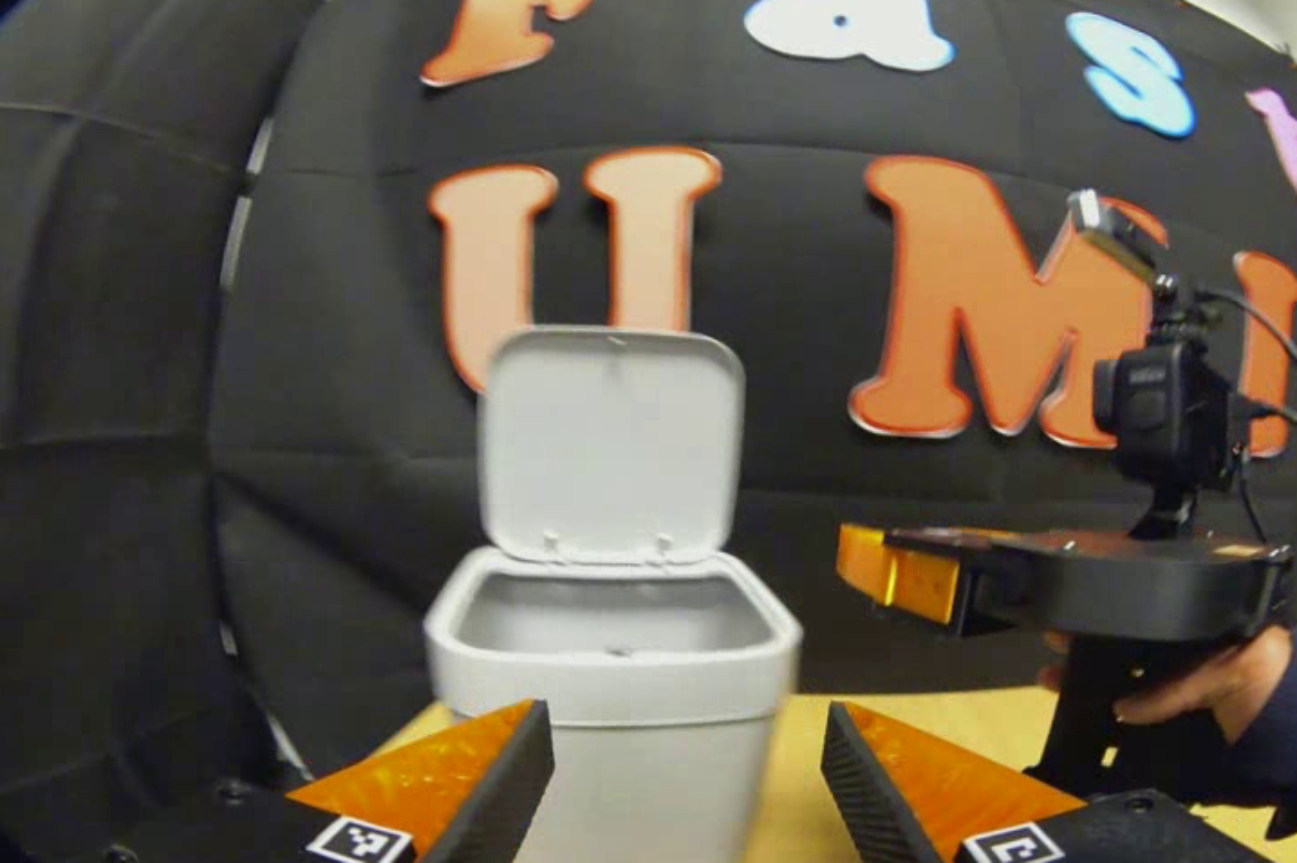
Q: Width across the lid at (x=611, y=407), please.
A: 0.219 m.
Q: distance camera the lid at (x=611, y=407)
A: 0.471 m.
